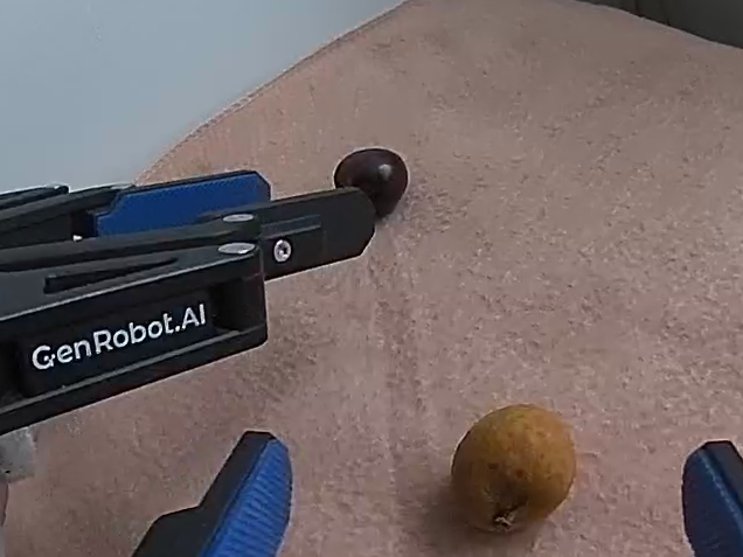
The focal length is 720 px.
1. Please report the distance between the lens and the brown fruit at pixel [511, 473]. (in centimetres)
approx. 15.0 cm
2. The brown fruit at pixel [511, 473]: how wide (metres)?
approx. 0.028 m
